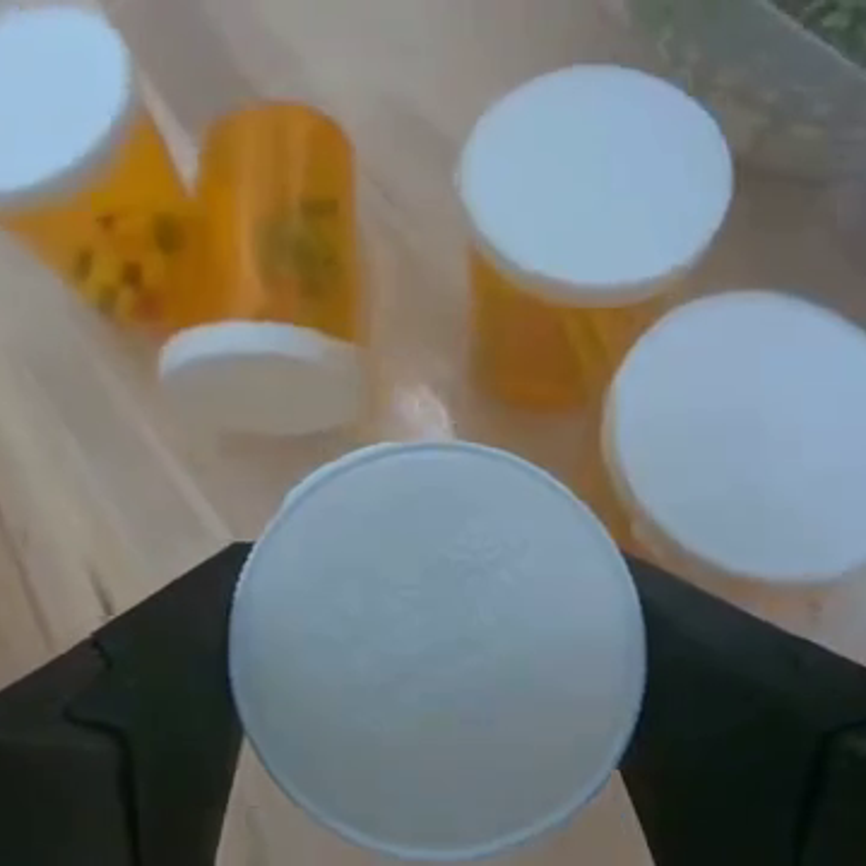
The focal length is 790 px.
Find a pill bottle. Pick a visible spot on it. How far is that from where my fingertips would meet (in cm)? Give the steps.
Where the fingertips would meet: at (422, 571), depth ~ 10.9 cm
Pill bottle: at (39, 135), depth ~ 15.5 cm
Ahead = object depth - fingertip depth = 15.5 - 10.9 = 4.6 cm
Right of the fingertips ~ -7.2 cm
Down from the fingertips ~ -7.9 cm
Total distance = sqrt(ahead**2 + right**2 + down**2) = sqrt(4.6**2 + (-7.2)**2 + (-7.9)**2) = 11.6 cm
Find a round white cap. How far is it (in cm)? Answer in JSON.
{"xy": [766, 441], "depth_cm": 11.4}
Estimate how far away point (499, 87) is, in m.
0.230
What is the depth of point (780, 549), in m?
0.109
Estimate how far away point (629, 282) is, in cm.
12.5
